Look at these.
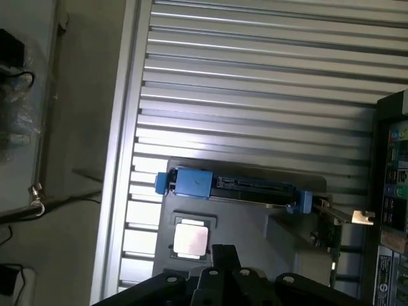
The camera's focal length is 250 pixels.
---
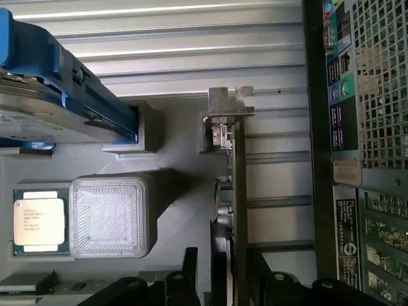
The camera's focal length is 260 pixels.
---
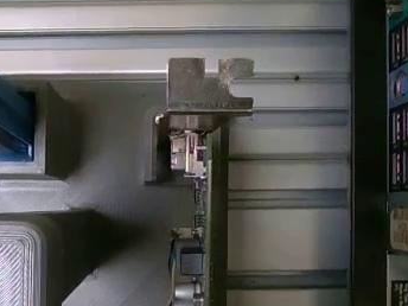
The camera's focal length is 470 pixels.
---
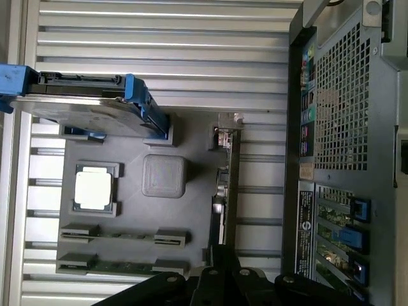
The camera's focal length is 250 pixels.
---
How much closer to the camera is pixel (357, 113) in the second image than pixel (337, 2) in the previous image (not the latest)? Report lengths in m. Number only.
0.07
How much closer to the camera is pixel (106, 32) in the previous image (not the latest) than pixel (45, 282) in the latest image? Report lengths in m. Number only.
0.08
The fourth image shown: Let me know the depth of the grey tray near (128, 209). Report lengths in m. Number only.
0.31
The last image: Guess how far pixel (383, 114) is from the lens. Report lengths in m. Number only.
0.16
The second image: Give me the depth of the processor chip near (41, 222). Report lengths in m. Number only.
0.21
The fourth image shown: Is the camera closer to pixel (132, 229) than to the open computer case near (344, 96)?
No.
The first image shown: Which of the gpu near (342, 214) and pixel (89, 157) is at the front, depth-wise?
gpu near (342, 214)
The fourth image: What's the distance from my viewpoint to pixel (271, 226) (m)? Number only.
0.31
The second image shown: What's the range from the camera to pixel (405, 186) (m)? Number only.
0.14
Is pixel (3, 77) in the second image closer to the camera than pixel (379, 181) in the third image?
Yes.
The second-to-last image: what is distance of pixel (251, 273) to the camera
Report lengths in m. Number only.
0.23
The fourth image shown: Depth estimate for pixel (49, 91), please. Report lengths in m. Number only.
0.16
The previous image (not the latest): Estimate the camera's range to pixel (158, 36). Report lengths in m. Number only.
0.24
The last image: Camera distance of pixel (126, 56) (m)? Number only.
0.33
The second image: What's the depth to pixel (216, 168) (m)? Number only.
0.23
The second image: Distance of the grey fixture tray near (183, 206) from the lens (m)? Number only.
0.23
